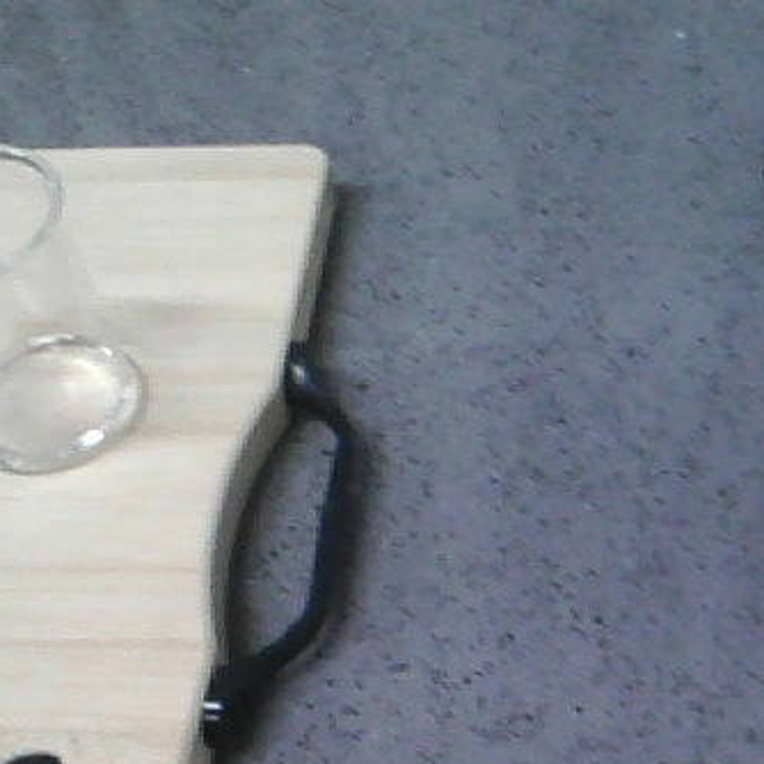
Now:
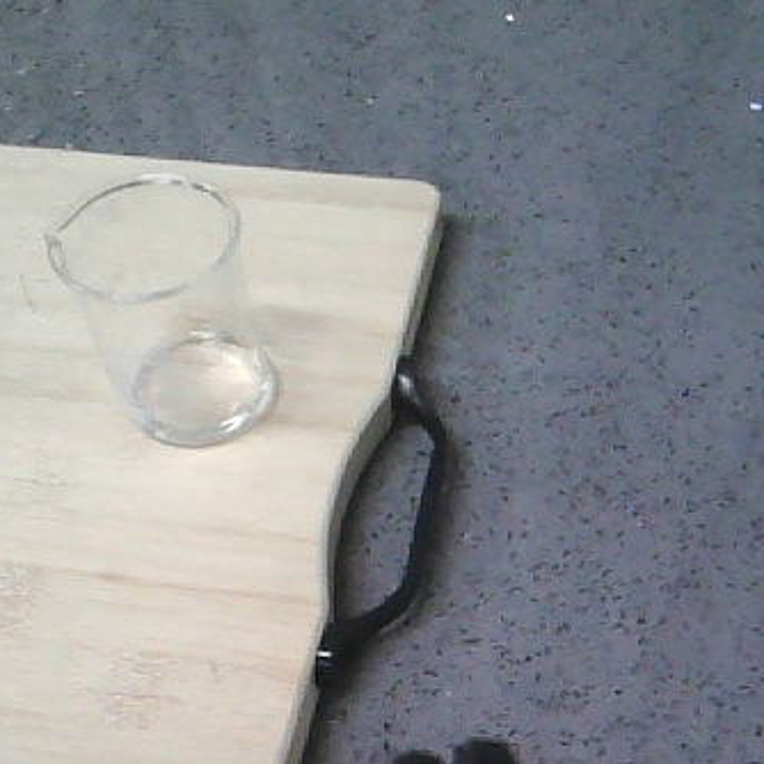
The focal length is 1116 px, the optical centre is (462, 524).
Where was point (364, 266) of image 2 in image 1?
[242, 244]
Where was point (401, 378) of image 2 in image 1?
[294, 368]
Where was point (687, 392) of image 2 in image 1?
[631, 351]
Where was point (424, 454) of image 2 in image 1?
[327, 453]
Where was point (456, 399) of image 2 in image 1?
[363, 386]
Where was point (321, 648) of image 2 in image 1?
[208, 699]
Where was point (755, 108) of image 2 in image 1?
[680, 36]
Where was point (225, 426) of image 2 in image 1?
[81, 444]
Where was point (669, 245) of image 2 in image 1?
[594, 191]
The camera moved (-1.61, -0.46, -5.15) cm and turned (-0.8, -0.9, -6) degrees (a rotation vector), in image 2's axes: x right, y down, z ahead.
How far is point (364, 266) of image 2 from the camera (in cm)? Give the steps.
Match in image 1: (242, 244)
Lens distortion: small
Corrected for the turn = (242, 244) rotated by (0.8, 0.9, 6) degrees = (291, 208)
Disparity in x = 291 - 364 = -73 px
Pixels from centre = 291 - 462 = -171 px
Depth = (focal length · move right - pixels from centre · move ahead) / disparity = (1116 · (-1.61) - (-171) · (-5.15)) / (-73) = (-1796.76 - 880.65) / (-73) = -2677.41 / (-73) = 36.7 cm
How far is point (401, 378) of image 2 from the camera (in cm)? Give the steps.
Match in image 1: (294, 368)
Lens distortion: small
Corrected for the turn = (294, 368) rotated by (0.8, 0.9, 6) degrees = (330, 337)
Disparity in x = 330 - 401 = -71 px
Pixels from centre = 330 - 462 = -132 px
Depth = (focal length · move right - pixels from centre · move ahead) / disparity = (1116 · (-1.61) - (-132) · (-5.15)) / (-71) = (-1796.76 - 679.8) / (-71) = -2476.56 / (-71) = 34.9 cm
